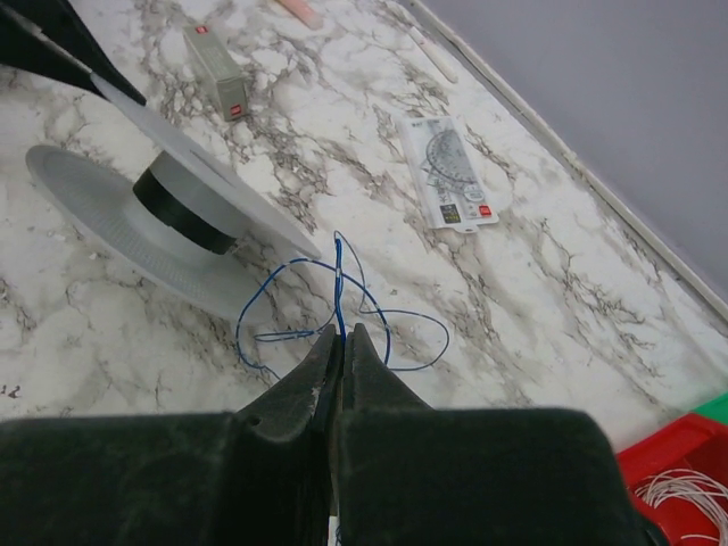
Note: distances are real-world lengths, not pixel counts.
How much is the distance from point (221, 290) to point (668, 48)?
Taking depth into account, point (221, 290) and point (668, 48) are 48.6 centimeters apart.
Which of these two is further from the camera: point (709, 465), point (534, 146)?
In terms of distance to the camera, between point (709, 465) and point (534, 146) the larger belongs to point (534, 146).
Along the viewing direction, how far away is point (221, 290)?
The camera is separated from point (221, 290) by 33.3 centimeters.
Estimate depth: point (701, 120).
Relative to the camera, point (701, 120) sits at a depth of 43.9 centimeters.
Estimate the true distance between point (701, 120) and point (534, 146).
The distance separating point (701, 120) and point (534, 146) is roughly 17.7 centimeters.
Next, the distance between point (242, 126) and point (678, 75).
distance from point (242, 126) to point (678, 75) is roughly 47.0 centimeters
